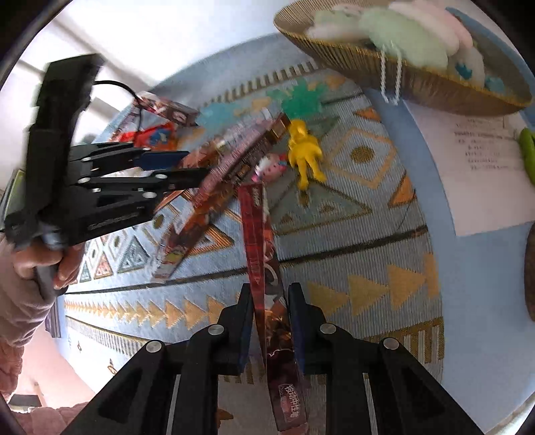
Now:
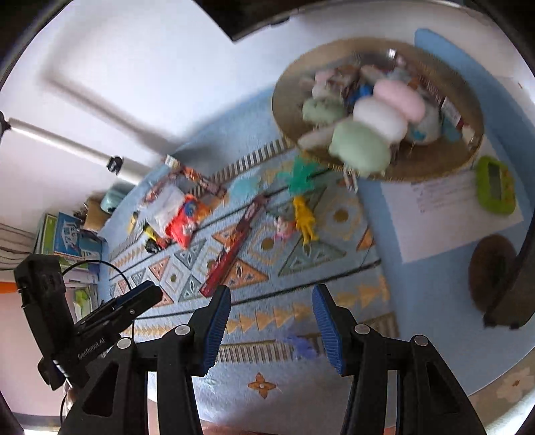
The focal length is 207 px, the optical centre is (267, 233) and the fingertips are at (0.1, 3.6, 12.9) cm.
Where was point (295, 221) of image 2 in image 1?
[287, 150]
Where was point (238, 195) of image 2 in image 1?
[212, 126]
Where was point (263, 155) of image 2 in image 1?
[254, 86]
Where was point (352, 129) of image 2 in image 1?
[389, 14]
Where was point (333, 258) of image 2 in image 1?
[349, 216]
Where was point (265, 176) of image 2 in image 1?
[252, 106]
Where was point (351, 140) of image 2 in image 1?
[390, 21]
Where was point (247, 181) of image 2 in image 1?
[226, 111]
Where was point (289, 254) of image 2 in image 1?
[274, 204]
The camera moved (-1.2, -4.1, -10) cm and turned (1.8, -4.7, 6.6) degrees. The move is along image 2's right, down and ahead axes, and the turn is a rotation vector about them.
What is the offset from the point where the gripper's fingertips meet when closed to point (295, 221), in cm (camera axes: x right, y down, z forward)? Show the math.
Match in image 1: (287, 150)
Lens distortion: small
Corrected for the turn = (287, 150) rotated by (-1.8, 4.7, -6.6) degrees = (295, 154)
Parallax in y = 154 − 221 = -67 px
Pixels from centre = 154 − 233 = -79 px
Depth = (focal length × move down − pixels from centre × move ahead) ÷ parallax = (207 × (-4.1) − (-79) × (-10)) ÷ (-67) = (-848.7 − 790) ÷ (-67) = -1638.7 ÷ (-67) = 24.5 cm
Right of the camera = (x − centre x) × depth ÷ focal length = (295 − 267) × 24.5 ÷ 207 = 3.3 cm
Down from the camera = (y − centre y) × depth ÷ focal length = (221 − 233) × 24.5 ÷ 207 = -1.4 cm
From the fingertips = (right, down, depth) − fingertips = (3.3, -1.4, 24.5) − (0.1, 3.6, 12.9) = (3.2, -5.0, 11.6) cm
Is that point where the fingertips would close? no
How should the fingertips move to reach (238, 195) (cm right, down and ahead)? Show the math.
Match in image 1: (212, 126)
Lens distortion: too large to triangulate
Depth by eye ≈ 30.3 cm
Right of the camera = (x − centre x) × depth ÷ focal length = (238 − 267) × 30.3 ÷ 207 = -4.2 cm
Down from the camera = (y − centre y) × depth ÷ focal length = (195 − 233) × 30.3 ÷ 207 = -5.6 cm
From the fingertips = (right, down, depth) − fingertips = (-4.2, -5.6, 30.3) − (0.1, 3.6, 12.9) = (-4.3, -9.2, 17.4) cm
Is that point where the fingertips would close? no
